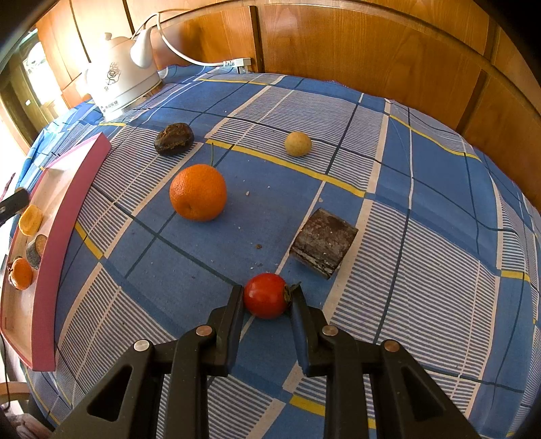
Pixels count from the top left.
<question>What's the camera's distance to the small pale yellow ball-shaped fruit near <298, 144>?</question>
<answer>Roughly 16.4 cm from the viewpoint.</answer>
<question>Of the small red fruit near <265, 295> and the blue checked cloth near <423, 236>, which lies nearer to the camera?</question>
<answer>It looks like the small red fruit is nearer.</answer>
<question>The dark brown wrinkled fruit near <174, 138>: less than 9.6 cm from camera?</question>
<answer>no</answer>
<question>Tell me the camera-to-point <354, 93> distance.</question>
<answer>Maybe 22.8 cm.</answer>
